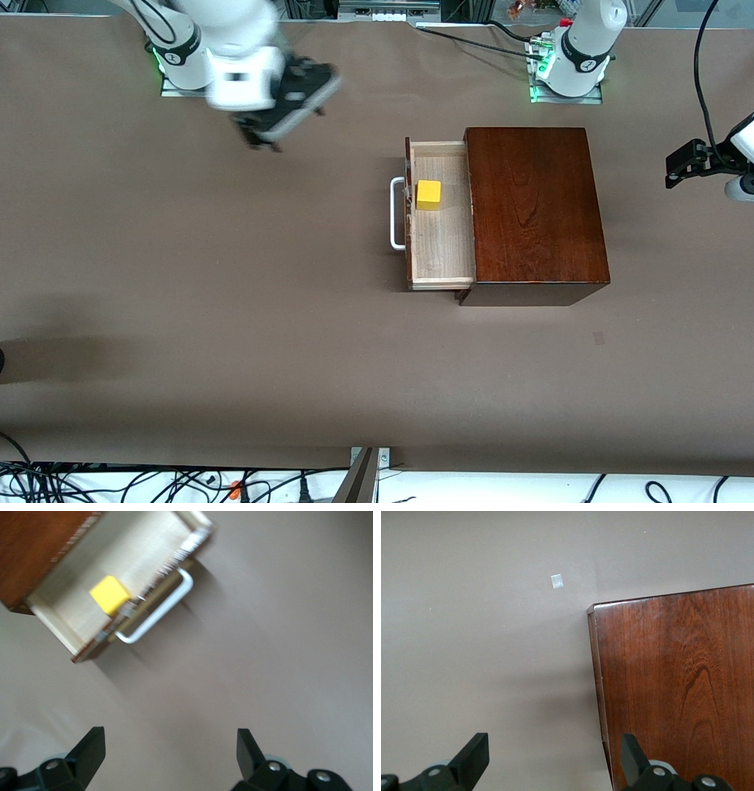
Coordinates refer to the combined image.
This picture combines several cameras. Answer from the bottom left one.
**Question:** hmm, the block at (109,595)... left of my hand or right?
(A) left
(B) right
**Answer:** (A)

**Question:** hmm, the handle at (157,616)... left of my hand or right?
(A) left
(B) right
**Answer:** (A)

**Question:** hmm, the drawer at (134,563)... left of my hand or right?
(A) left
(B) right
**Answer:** (A)

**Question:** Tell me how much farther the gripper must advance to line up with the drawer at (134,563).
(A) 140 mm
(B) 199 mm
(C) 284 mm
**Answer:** (C)

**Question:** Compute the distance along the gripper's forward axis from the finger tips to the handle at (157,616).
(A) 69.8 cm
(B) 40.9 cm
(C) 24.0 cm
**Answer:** (C)

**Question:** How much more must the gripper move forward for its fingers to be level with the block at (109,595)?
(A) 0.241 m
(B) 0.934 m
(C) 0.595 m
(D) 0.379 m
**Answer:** (A)

